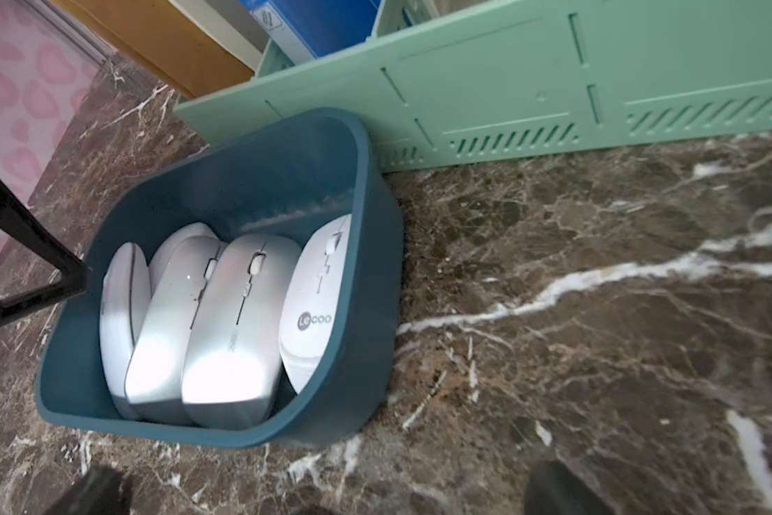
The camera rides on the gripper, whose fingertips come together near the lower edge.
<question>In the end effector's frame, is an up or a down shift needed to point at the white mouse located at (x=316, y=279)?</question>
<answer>down</answer>
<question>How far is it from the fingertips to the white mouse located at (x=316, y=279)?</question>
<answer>about 15.1 centimetres</answer>
